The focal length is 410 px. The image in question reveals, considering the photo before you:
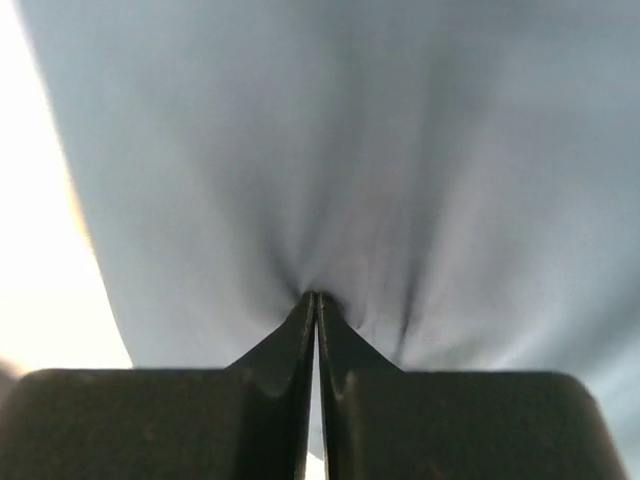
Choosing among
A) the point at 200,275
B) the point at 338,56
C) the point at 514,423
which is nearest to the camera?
the point at 514,423

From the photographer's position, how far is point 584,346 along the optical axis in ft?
0.441

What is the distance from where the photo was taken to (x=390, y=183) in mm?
119

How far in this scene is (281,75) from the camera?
109mm

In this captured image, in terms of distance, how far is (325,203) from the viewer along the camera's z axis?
128 mm

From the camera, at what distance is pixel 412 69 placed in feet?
0.330

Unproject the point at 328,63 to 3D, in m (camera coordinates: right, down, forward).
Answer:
(0.002, -0.045, 0.104)

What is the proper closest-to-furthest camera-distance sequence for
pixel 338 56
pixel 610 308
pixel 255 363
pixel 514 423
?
pixel 514 423 → pixel 255 363 → pixel 338 56 → pixel 610 308

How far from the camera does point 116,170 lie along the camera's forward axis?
140 mm

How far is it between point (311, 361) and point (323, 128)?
64 mm

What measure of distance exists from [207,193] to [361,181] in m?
0.051

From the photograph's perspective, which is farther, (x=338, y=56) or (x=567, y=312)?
(x=567, y=312)

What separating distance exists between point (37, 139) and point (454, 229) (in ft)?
0.470

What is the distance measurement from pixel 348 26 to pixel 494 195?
6.0cm

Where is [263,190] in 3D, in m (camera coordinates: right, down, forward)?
(-0.018, -0.016, 0.130)

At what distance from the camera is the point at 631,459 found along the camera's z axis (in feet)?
0.530

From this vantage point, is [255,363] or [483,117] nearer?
[255,363]

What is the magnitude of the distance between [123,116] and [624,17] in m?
0.133

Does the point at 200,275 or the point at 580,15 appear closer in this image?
the point at 580,15

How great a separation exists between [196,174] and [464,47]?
0.085 m

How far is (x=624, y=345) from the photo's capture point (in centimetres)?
13.1

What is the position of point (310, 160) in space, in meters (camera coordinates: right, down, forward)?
(-0.003, -0.024, 0.122)

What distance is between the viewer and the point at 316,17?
0.323ft
